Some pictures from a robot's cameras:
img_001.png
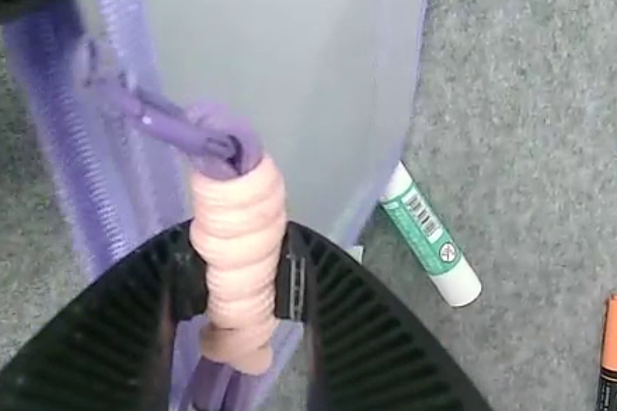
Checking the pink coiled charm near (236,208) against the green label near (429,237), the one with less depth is the pink coiled charm.
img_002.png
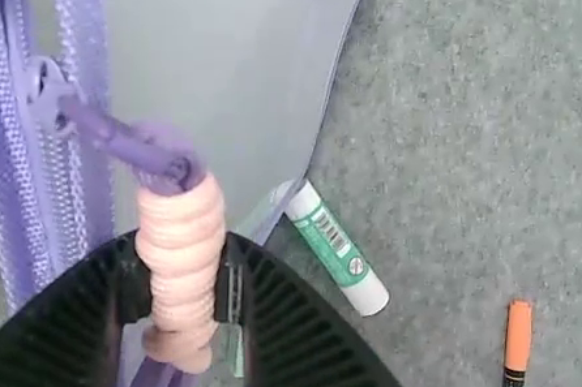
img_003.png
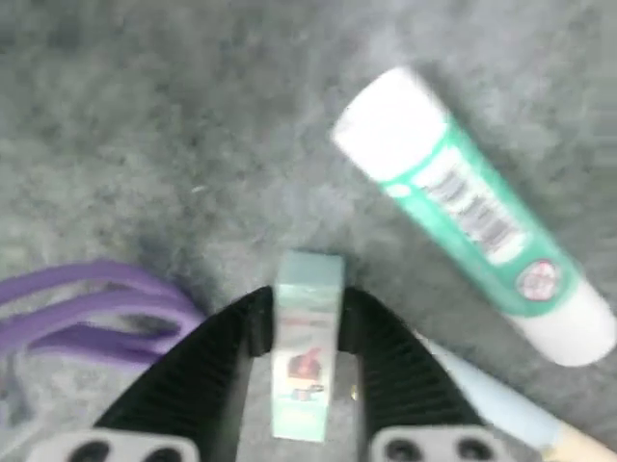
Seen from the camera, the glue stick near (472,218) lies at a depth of 11.0 centimeters.
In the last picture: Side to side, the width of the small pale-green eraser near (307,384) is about 1.8 centimeters.
